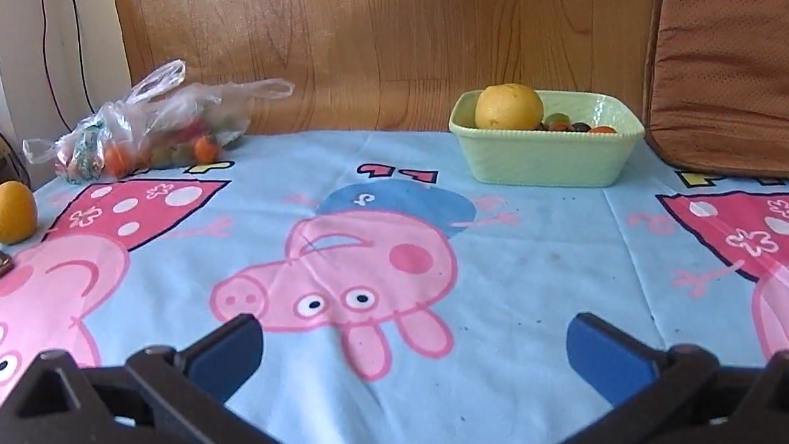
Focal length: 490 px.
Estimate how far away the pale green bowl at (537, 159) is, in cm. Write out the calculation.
Physical size ≈ 15.4 cm
Opposite edges: (455, 135), (637, 141)
Size in the image = √((637 − 455)² + (141 − 135)²) = 182 px
Distance from the camera = focal length × physical size ÷ size in the image = 490 × 15.4 ÷ 182 = 41.5 cm
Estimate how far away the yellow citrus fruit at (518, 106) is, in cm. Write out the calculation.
Physical size ≈ 6.2 cm
Opposite edges: (475, 106), (543, 106)
Size in the image = 543 − 475 = 68 px
Distance from the camera = focal length × physical size ÷ size in the image = 490 × 6.2 ÷ 68 = 44.7 cm
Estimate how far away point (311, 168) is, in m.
0.478
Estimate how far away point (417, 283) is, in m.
0.302
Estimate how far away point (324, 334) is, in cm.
25.9
